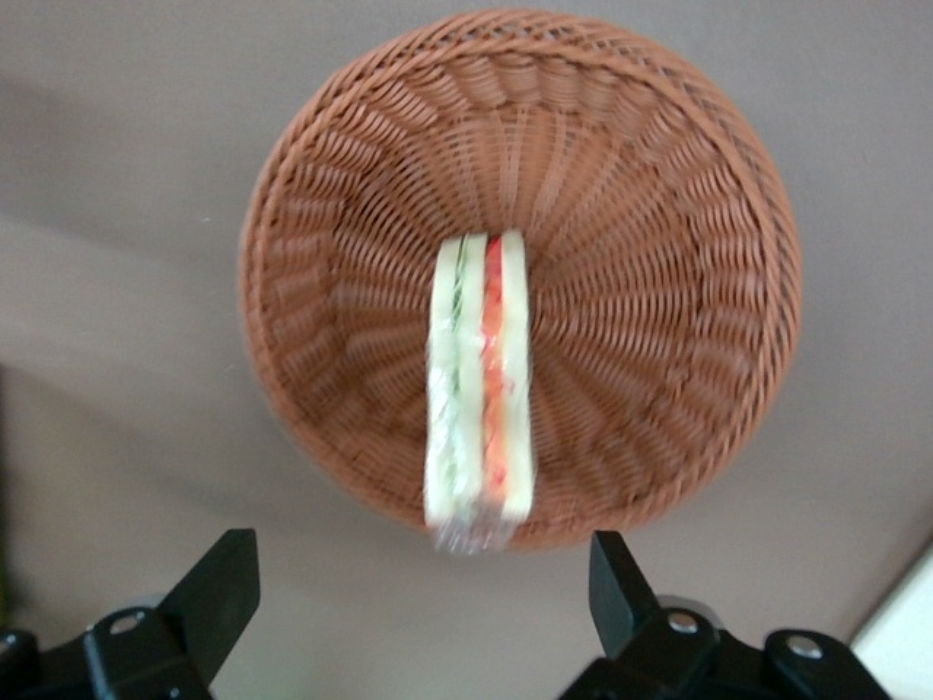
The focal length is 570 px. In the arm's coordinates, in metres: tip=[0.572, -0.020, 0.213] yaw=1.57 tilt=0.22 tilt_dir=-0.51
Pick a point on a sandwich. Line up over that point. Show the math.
Sandwich: at (477, 391)
Spot straight below the gripper: (469, 382)
Gap right in the image ≈ 0.004 m
Gap up in the image ≈ -0.004 m
Image right, in the arm's axes = (cos(yaw), sin(yaw)) = (cos(1.57), sin(1.57)) = (0.001, 1.000)
Image up, in the arm's axes = (-sin(yaw), cos(yaw)) = (-1.000, 0.001)
Move = gap right × image right + gap up × image up = 0.004 × (0.001, 1.000) + (-0.004) × (-1.000, 0.001) = (0.004, 0.004) m
Goal = tip + move = (0.572, -0.020) + (0.004, 0.004) = (0.576, -0.016) m
Distance to move = √(0.004² + 0.004²) = 0.006 m
Lined up before the move (within 0.02 m)? 0.006 < 0.02, so yes
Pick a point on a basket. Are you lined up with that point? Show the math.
Basket: at (656, 263)
Spot straight below the gripper: (469, 382)
Gap right in the image ≈ 0.099 m
Gap up in the image ≈ 0.043 m
Image right, in the arm's axes = (cos(yaw), sin(yaw)) = (cos(1.57), sin(1.57)) = (0.001, 1.000)
Image up, in the arm's axes = (-sin(yaw), cos(yaw)) = (-1.000, 0.001)
Move = gap right × image right + gap up × image up = 0.099 × (0.001, 1.000) + 0.043 × (-1.000, 0.001) = (-0.043, 0.099) m
Goal = tip + move = (0.572, -0.020) + (-0.043, 0.099) = (0.529, 0.079) m
Distance to move = √((-0.043)² + 0.099²) = 0.108 m
Lined up (within 0.02 m)? 0.108 ≥ 0.02, so no
